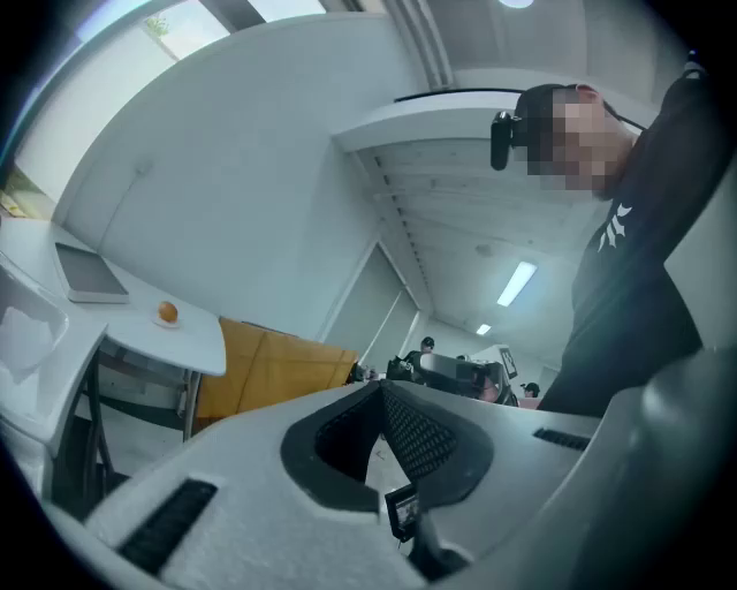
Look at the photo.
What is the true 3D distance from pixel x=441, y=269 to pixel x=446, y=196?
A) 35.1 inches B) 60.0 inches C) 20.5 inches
B)
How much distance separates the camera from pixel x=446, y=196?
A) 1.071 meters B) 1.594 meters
B)
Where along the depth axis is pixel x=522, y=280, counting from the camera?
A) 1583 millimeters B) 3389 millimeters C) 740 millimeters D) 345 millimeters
A)
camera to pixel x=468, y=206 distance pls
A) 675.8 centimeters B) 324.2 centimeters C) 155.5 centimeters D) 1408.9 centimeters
C)
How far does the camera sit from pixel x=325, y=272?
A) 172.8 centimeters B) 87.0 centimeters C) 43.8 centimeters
A)
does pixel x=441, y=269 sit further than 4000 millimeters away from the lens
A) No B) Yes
A)
